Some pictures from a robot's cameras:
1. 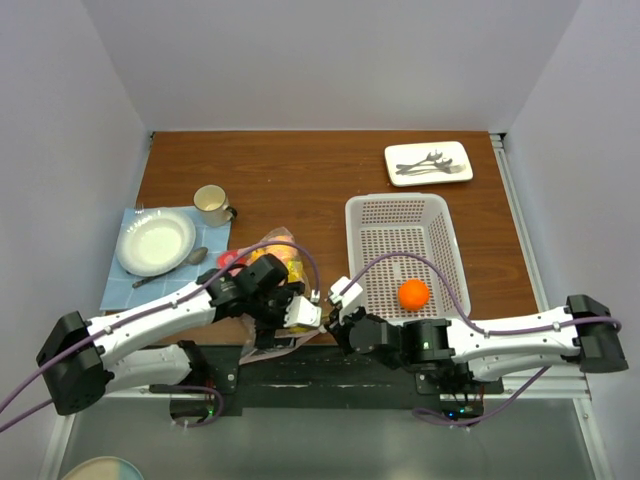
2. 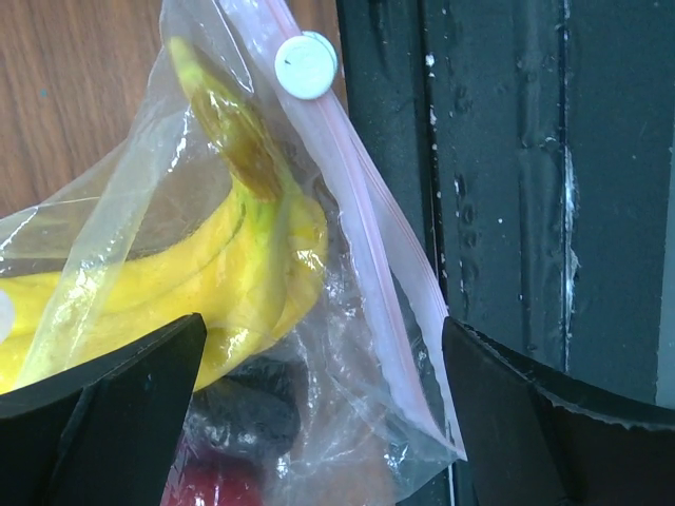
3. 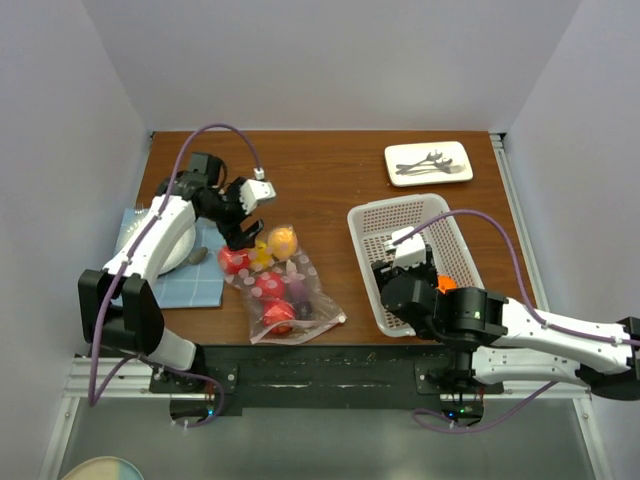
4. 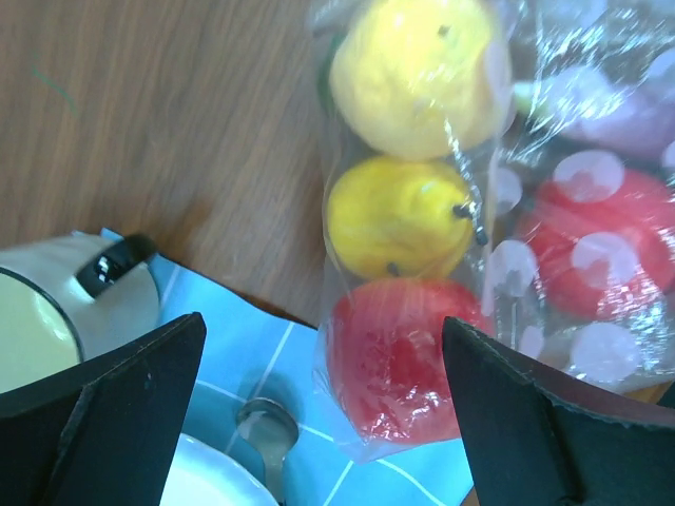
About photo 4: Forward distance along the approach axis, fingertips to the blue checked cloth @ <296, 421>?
That'd be 2.4 centimetres.
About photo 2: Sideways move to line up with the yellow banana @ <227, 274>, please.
Should be 3.7 centimetres to the left.
